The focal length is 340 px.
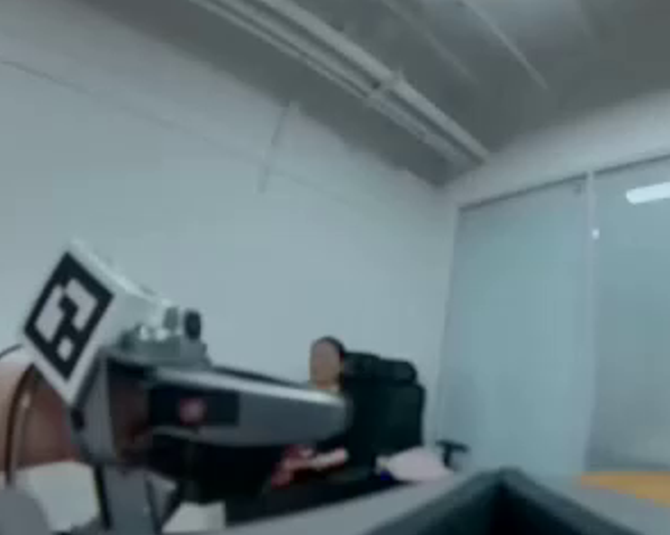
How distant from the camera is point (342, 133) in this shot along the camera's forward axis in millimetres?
2509

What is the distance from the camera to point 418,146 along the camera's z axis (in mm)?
2802

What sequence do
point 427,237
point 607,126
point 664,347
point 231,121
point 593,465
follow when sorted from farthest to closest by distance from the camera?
point 427,237, point 231,121, point 607,126, point 593,465, point 664,347

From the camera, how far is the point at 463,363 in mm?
2085

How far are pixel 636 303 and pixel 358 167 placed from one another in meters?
2.006

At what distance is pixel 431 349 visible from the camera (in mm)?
2340

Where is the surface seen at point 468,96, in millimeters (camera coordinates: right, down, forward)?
(1079, -1595, 2855)

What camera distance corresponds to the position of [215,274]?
1.975 m

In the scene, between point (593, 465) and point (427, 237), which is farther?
point (427, 237)

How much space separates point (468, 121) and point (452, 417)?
2437mm

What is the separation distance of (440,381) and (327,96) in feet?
7.142

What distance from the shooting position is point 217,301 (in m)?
1.948

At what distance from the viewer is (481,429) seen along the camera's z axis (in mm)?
1815

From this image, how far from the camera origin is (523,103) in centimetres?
225.3

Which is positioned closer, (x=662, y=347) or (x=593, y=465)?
(x=662, y=347)

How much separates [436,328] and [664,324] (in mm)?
1543

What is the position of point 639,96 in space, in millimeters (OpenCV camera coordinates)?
(1641, -1119, 1394)

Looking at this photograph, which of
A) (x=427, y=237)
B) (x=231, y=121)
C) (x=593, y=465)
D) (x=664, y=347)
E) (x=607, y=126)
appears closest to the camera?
(x=664, y=347)

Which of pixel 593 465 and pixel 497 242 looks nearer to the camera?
pixel 593 465

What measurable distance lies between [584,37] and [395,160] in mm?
1710

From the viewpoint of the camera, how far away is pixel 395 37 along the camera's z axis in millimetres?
2527

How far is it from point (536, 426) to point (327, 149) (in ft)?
7.220

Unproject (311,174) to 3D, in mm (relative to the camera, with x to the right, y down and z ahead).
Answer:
(-169, -598, 2343)
